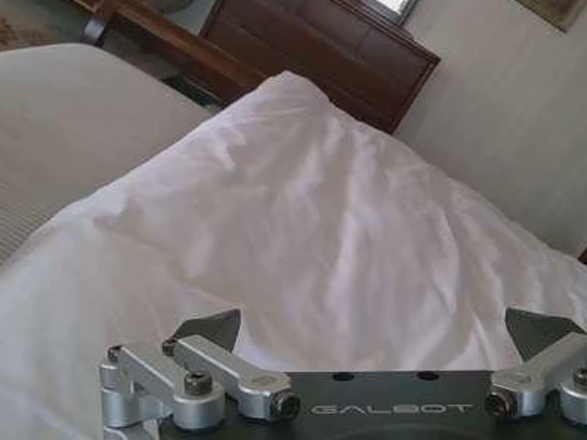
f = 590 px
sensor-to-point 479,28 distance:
3.29 metres
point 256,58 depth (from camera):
3.05 metres
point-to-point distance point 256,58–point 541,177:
1.92 metres
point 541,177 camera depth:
3.54 metres
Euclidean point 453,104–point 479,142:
0.30 metres
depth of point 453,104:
3.46 metres
